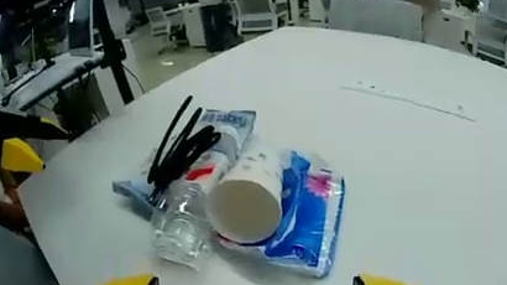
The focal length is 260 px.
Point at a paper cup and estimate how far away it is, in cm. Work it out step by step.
Pixel: (242, 203)
Endpoints: (225, 176), (281, 219)
Span in pixels = √((281 − 225)² + (219 − 176)²) = 71 px
Actual span ≈ 6.0 cm
Distance = focal length × actual span / span in pixels = 260 × 6.0 / 71 = 22.0 cm
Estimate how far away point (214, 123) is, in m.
0.411
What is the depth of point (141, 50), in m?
4.119
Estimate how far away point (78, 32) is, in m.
0.489
